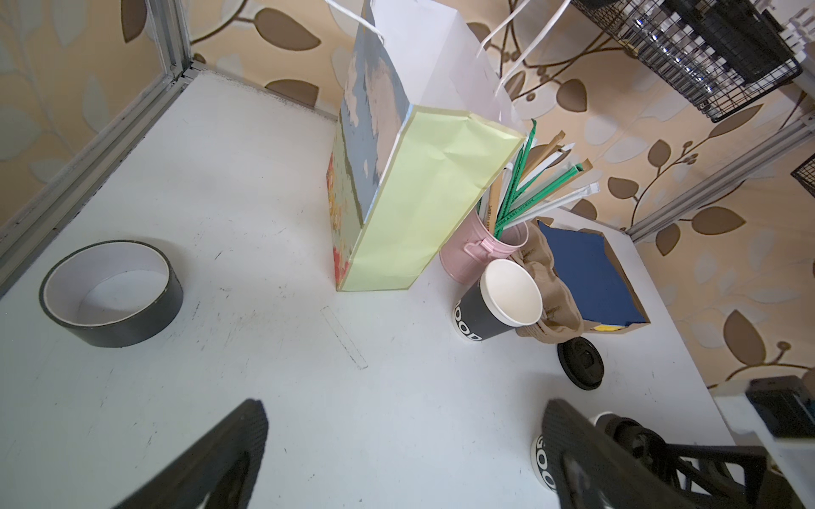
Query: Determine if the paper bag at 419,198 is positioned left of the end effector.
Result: No
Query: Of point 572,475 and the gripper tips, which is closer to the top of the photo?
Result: The gripper tips
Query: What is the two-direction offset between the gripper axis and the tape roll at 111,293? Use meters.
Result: 0.303 left; 0.077 down
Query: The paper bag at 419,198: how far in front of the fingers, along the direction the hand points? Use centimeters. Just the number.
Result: 19.7
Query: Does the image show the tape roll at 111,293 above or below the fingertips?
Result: Above
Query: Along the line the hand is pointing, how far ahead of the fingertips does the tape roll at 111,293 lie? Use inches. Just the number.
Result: 7.4
